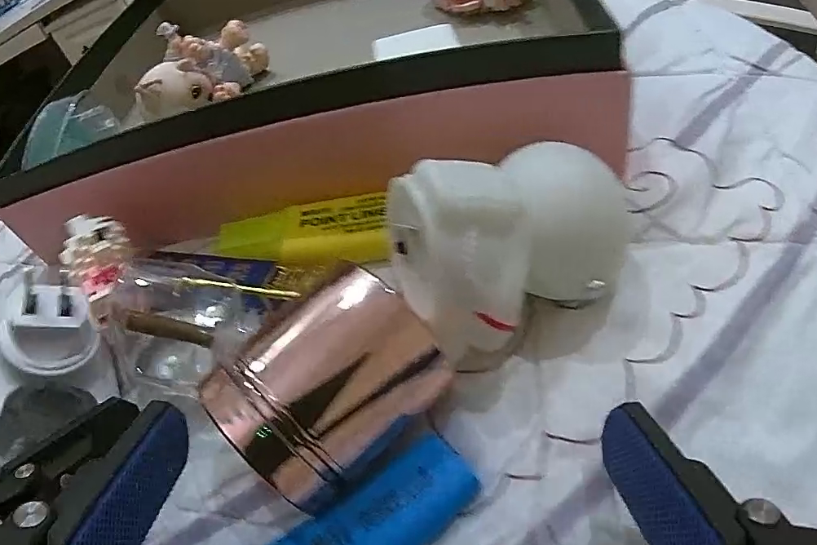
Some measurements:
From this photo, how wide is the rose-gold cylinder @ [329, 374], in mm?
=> It's about 50 mm across.
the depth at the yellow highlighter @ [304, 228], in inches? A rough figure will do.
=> Looks like 7 in.
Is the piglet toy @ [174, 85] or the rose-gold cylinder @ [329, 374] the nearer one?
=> The rose-gold cylinder, it seems.
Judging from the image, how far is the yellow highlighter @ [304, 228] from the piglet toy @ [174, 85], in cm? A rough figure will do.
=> ~12 cm
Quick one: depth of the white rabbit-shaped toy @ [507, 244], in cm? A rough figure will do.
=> 12 cm, roughly.
